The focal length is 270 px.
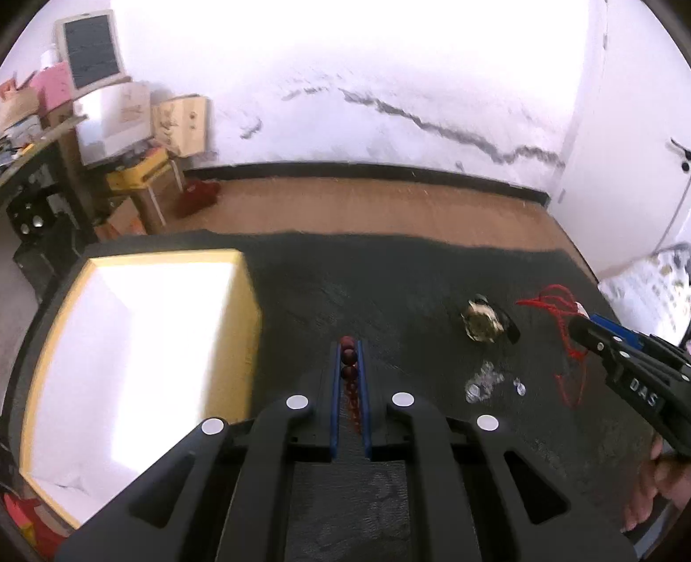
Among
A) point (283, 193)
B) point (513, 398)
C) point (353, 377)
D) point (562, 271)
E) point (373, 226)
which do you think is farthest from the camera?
point (283, 193)

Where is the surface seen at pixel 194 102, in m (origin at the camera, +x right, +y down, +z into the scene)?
(-0.797, -0.943, 1.036)

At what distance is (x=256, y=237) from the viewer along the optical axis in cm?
44.4

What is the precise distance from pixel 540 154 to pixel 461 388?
5.876 ft

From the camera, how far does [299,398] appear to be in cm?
8.1

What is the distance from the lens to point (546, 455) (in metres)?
0.205

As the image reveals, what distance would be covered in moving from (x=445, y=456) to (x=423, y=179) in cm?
165.7

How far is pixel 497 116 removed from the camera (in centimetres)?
117.2

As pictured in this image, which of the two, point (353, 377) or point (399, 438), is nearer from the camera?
point (399, 438)

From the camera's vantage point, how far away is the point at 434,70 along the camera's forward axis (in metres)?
1.035

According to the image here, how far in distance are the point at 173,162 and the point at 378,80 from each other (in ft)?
3.772

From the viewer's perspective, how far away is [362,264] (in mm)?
408

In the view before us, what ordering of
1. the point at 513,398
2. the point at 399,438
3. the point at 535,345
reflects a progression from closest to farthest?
the point at 399,438 < the point at 513,398 < the point at 535,345

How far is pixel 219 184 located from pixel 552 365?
1661mm

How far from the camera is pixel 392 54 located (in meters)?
0.987

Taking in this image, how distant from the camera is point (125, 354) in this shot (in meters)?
0.270

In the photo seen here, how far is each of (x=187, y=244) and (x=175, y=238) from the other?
4.5cm

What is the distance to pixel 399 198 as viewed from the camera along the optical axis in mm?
1408

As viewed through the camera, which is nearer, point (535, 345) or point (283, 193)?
point (535, 345)

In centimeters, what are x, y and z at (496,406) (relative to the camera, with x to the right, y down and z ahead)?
(17.8, 14.8, 25.8)

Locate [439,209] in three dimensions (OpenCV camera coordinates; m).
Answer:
(0.506, -0.381, 1.359)

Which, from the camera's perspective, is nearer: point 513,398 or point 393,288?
point 513,398

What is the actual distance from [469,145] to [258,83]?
4.046 feet
